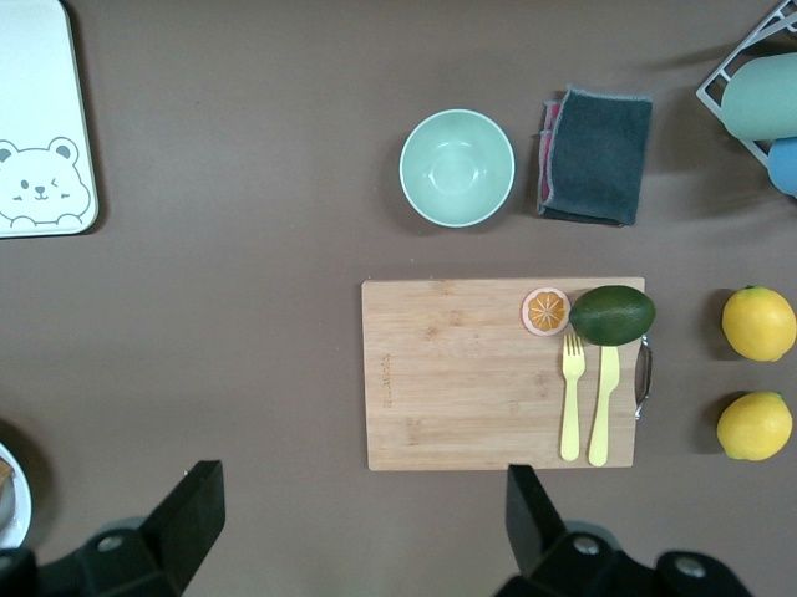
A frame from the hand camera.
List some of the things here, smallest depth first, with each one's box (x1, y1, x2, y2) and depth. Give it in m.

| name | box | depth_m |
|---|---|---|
| green avocado | [569, 285, 655, 346] | 0.503 |
| yellow lemon | [722, 286, 797, 362] | 0.526 |
| folded dark cloth | [537, 87, 653, 225] | 0.531 |
| yellow lemon | [717, 392, 793, 460] | 0.540 |
| mint green bowl | [400, 109, 514, 228] | 0.541 |
| orange slice | [521, 287, 570, 336] | 0.559 |
| yellow fork | [560, 335, 585, 461] | 0.563 |
| white bear tray | [0, 0, 97, 238] | 0.563 |
| yellow knife | [588, 346, 620, 466] | 0.570 |
| wooden cutting board | [362, 277, 644, 470] | 0.581 |

